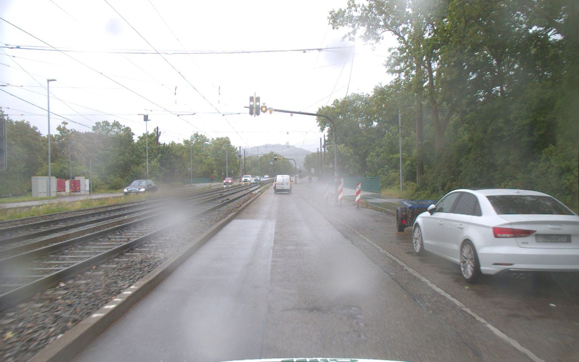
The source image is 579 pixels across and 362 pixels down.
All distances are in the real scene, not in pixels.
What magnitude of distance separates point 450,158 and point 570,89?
10627mm

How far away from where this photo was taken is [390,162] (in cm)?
4878

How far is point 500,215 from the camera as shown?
279 inches

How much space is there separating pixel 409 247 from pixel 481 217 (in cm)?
359

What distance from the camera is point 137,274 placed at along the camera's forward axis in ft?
23.8

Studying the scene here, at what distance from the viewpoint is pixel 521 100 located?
1675cm

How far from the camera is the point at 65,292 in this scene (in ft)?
21.3

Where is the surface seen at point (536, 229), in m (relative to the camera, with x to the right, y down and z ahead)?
(2.99, 0.60, 6.02)

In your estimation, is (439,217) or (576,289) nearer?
(576,289)

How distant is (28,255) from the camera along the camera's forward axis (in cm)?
912

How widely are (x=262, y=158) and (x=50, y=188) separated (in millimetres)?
19988

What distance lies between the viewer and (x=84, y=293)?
20.4ft

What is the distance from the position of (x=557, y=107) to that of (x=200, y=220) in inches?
499

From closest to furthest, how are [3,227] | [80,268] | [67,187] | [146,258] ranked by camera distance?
[80,268]
[146,258]
[3,227]
[67,187]

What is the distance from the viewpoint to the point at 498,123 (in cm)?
1894

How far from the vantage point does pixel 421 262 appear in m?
8.96

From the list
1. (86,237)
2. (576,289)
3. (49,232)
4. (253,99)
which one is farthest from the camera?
(253,99)

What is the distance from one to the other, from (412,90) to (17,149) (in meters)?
66.7

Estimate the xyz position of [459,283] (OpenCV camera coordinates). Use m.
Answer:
(2.45, 1.48, 7.22)

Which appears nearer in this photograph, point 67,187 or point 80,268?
point 80,268

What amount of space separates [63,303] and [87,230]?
27.3ft

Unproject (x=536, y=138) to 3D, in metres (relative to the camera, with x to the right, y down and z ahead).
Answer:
(8.42, -1.32, 16.92)

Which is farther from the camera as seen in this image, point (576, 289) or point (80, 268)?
point (80, 268)
